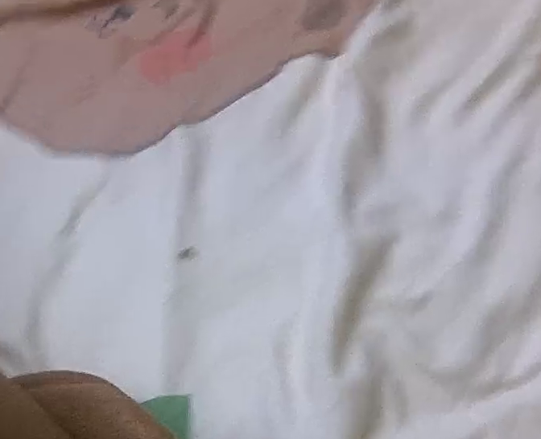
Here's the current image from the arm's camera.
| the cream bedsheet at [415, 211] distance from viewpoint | 22 cm |
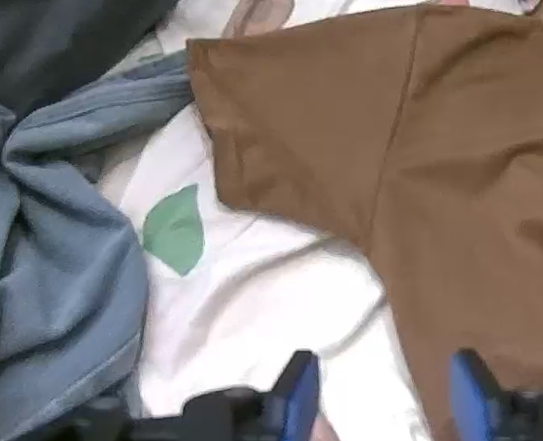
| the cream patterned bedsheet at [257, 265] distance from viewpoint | 44 cm |
